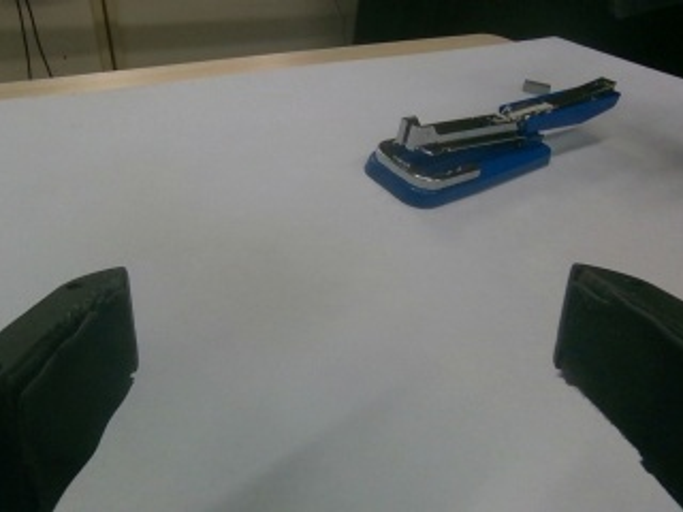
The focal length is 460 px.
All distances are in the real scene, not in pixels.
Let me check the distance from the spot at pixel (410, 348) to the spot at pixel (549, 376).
55 mm
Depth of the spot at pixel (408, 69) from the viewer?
462 mm
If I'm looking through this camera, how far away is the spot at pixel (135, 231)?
222 mm
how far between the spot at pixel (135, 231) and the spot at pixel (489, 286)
175 mm
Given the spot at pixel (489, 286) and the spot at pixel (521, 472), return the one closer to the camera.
the spot at pixel (521, 472)
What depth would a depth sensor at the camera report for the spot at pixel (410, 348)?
192 mm
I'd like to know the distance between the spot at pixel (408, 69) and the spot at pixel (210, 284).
348 mm
